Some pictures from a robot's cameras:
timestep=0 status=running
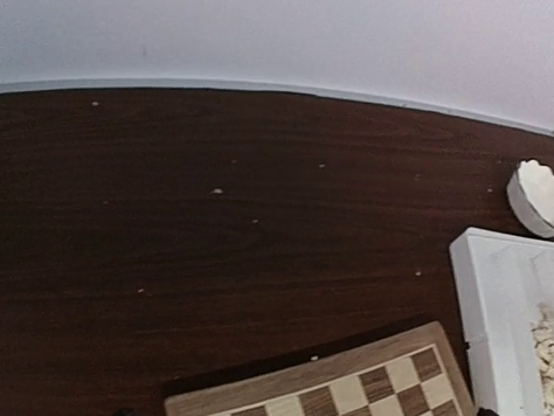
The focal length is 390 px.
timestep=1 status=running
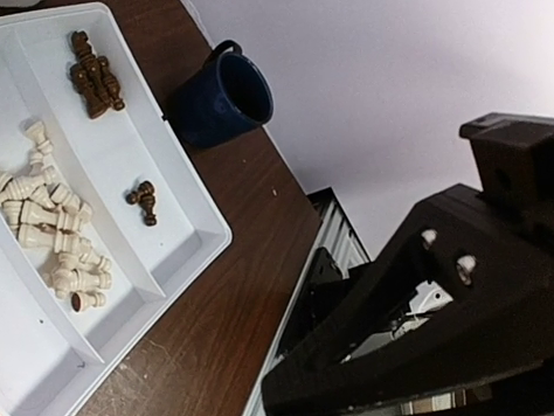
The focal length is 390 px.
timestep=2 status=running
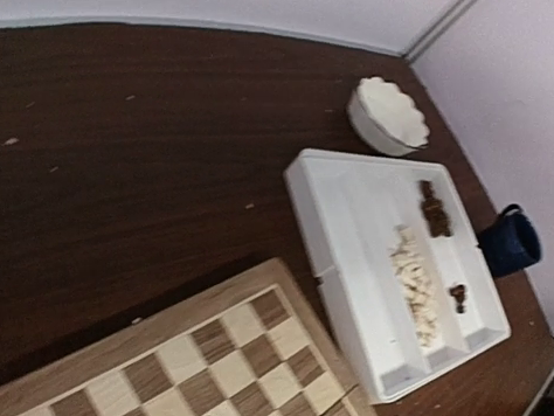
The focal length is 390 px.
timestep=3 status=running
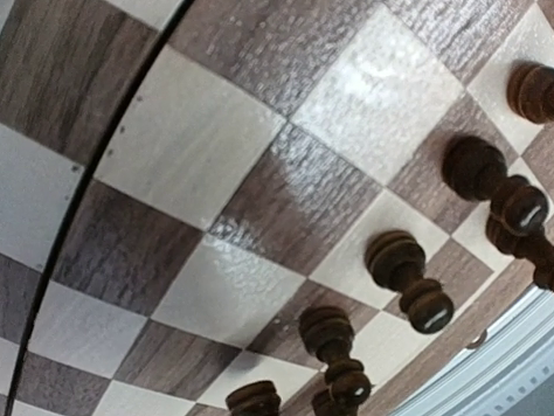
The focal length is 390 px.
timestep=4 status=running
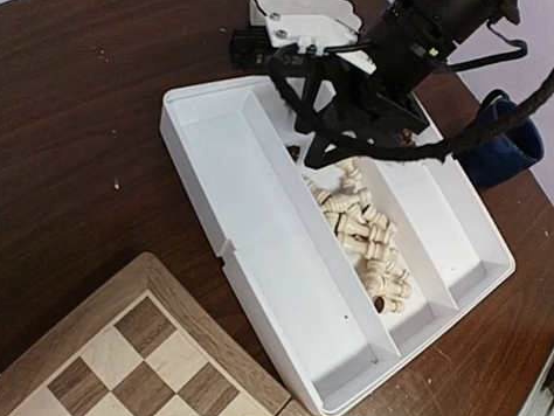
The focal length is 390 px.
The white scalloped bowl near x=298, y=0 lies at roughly 46.5 centimetres from the camera.
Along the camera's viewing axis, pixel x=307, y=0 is 46.4 centimetres out.
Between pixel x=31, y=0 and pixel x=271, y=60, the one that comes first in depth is pixel x=271, y=60.
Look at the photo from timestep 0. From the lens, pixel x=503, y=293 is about 44.6 centimetres away.
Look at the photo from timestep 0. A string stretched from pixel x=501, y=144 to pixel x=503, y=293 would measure 31.8 centimetres.
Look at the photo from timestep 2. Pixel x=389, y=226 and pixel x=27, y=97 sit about 45.3 centimetres from each other.
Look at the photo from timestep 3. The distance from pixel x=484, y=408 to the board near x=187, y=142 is 26.6 centimetres.
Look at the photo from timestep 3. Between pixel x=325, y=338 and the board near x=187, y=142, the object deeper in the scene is pixel x=325, y=338.
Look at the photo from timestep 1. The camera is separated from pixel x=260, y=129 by 56.8 centimetres.
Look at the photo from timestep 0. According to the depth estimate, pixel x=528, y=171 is 55.5 centimetres from the camera.
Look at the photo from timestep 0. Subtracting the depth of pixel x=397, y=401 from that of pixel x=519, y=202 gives 19.1 centimetres.
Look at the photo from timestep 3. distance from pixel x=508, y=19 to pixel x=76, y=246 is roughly 11.3 centimetres
